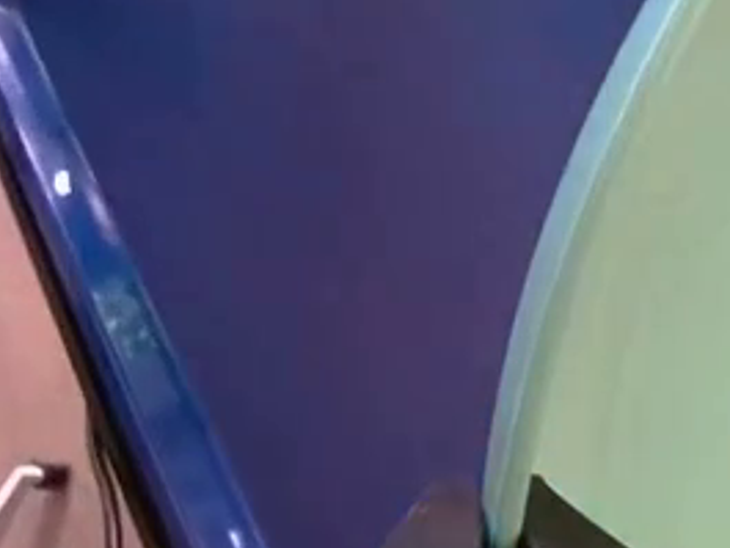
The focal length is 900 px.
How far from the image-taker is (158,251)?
15.17 inches

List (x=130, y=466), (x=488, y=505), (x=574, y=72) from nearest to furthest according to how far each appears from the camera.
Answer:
(x=488, y=505)
(x=574, y=72)
(x=130, y=466)

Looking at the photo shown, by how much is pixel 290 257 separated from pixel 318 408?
0.201ft

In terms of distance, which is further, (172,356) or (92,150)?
(92,150)

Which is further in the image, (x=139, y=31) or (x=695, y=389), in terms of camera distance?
(x=139, y=31)

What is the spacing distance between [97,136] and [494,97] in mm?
190

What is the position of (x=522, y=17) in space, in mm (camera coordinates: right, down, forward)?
(57, -91, 329)

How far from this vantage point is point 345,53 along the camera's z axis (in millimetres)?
363

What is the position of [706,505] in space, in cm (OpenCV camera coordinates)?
(4.5, 3.0, 11.3)

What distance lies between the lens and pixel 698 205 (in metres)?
0.102

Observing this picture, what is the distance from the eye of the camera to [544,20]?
0.324 meters

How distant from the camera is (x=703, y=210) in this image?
4.04 inches

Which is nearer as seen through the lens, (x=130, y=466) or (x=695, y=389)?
(x=695, y=389)

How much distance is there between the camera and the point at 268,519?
329 mm

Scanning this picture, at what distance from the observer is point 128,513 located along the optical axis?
347 millimetres

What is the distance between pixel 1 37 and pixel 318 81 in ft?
0.579

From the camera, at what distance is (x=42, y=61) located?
1.455ft

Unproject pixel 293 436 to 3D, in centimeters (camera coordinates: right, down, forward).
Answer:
(-2.6, 6.1, 33.3)

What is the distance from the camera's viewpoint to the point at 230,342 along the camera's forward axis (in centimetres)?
35.7

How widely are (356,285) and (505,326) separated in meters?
0.061

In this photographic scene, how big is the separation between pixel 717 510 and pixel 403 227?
0.226 m

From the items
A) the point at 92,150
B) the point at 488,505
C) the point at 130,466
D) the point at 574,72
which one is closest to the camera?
the point at 488,505

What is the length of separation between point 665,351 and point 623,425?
10mm
